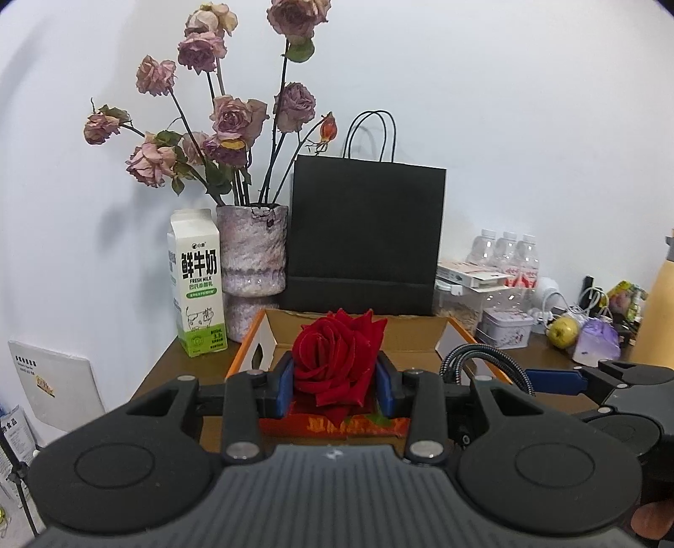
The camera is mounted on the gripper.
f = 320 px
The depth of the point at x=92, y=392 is 65cm.
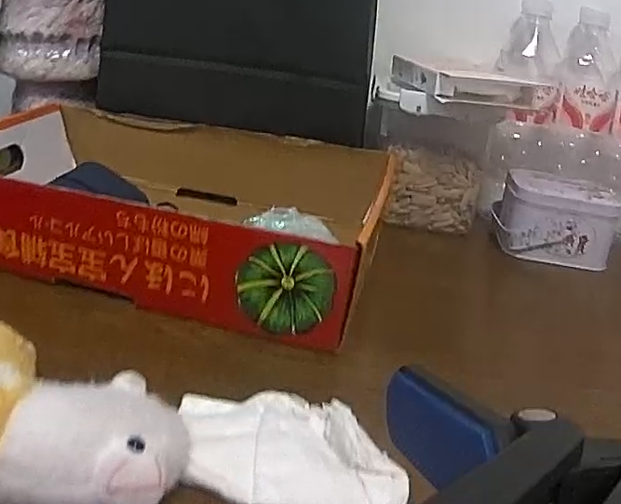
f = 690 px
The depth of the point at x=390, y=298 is 49cm.
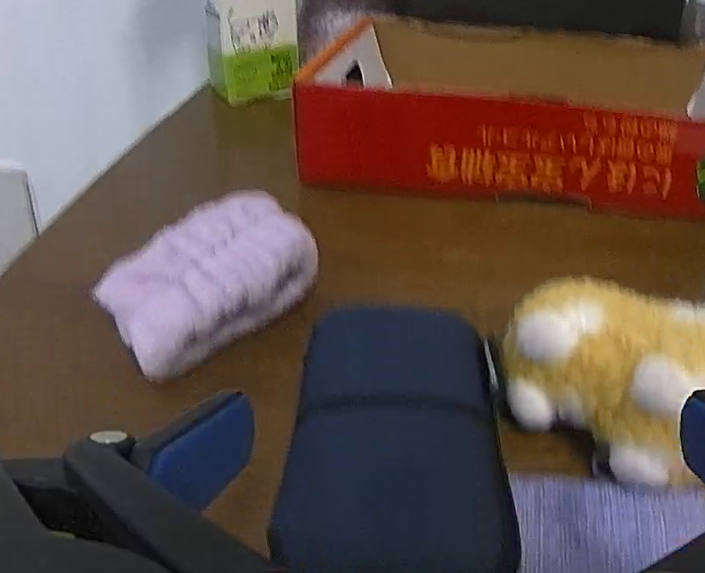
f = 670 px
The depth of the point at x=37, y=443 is 25cm.
